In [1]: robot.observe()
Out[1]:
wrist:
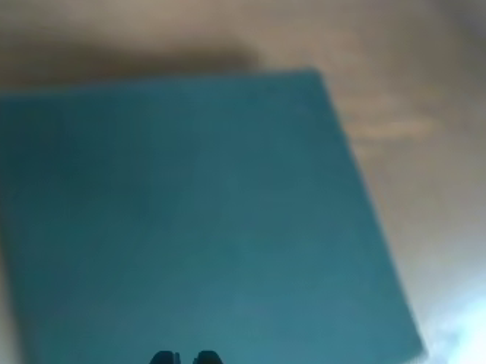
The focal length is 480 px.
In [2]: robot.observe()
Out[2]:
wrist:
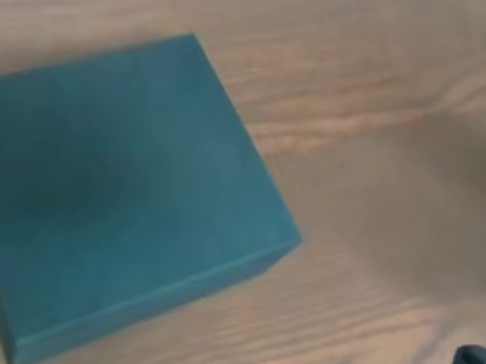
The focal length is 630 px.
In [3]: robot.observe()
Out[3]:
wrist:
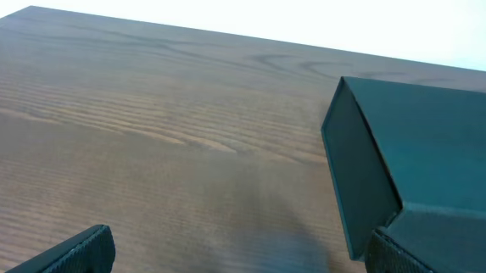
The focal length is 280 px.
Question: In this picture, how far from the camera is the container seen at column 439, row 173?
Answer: 205 millimeters.

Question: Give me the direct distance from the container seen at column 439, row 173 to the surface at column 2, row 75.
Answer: 555 millimeters.

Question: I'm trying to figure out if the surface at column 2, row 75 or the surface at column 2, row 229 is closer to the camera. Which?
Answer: The surface at column 2, row 229.

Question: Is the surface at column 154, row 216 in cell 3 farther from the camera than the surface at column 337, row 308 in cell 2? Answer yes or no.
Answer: No.

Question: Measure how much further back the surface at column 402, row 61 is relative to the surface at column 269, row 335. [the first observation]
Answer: 236 millimeters.

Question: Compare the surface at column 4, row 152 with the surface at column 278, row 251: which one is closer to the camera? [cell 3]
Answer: The surface at column 278, row 251.

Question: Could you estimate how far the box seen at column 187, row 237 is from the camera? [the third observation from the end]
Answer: 233 millimeters.

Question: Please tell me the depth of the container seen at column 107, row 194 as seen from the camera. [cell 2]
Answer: 397 millimeters.

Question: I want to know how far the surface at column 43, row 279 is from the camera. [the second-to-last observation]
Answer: 359 millimeters.

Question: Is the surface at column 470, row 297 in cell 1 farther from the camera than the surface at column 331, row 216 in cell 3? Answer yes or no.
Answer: Yes.

